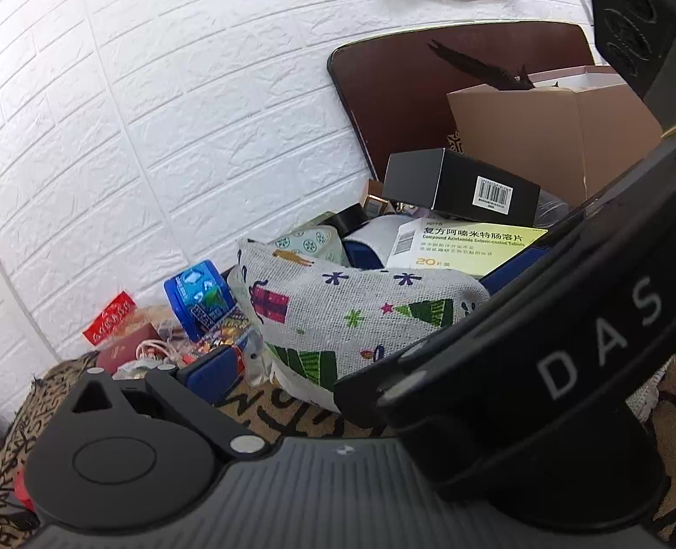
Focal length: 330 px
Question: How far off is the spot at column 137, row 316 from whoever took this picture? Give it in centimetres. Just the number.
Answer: 40.6

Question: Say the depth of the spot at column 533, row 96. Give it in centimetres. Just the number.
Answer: 24.0

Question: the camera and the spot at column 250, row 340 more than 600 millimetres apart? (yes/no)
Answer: No.

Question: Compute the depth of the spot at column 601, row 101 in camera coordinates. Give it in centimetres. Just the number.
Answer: 22.3

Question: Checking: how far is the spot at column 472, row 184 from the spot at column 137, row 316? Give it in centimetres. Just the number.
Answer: 45.0

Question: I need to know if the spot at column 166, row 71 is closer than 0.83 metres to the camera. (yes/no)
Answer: Yes.

